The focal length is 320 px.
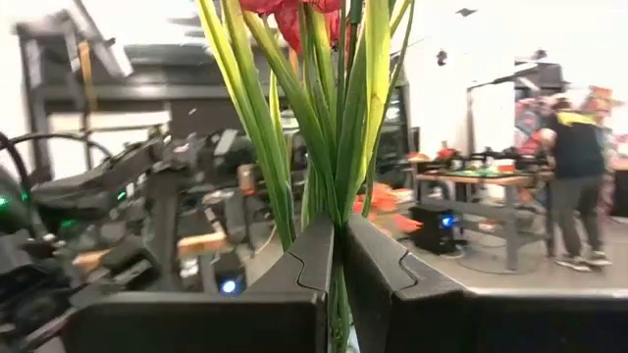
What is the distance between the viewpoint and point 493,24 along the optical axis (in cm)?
424.6

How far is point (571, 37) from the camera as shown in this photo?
3950 millimetres

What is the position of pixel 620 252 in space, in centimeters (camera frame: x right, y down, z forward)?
(290.0, 74.3, 296.5)

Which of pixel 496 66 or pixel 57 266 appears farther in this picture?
pixel 496 66

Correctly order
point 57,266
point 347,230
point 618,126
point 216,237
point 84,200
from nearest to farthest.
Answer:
point 347,230, point 57,266, point 84,200, point 216,237, point 618,126

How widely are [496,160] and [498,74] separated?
1.497 metres

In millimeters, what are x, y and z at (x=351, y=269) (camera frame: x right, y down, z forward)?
(11, 26, 87)

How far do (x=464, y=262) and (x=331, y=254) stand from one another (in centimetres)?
356.5

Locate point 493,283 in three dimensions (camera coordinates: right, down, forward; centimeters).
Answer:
(153.1, 93.3, 266.9)

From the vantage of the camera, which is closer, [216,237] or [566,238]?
[216,237]

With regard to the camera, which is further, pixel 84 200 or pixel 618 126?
pixel 618 126

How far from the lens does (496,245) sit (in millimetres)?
3450

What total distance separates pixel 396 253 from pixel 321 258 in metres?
0.018

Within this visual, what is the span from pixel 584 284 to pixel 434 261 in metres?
1.197

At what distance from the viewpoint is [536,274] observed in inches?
108.53

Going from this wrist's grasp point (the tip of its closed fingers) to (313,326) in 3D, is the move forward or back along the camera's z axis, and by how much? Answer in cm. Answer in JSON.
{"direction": "back", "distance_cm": 7.3}

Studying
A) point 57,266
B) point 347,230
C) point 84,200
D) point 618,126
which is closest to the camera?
point 347,230

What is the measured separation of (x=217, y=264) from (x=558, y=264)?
299.3cm

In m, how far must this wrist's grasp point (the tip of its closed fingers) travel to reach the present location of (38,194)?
0.396

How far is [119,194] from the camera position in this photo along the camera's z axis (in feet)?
1.427

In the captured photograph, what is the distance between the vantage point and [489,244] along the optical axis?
11.481ft

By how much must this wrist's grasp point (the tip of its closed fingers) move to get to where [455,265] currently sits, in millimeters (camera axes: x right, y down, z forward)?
(1410, 887, 3019)

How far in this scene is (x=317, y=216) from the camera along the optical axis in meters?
0.101

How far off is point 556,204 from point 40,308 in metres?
3.821

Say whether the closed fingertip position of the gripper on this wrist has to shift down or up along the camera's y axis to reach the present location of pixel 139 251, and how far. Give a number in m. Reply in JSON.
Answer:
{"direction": "down", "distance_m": 0.057}

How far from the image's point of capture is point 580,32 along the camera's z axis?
390.5 cm

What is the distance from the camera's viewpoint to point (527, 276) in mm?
2734
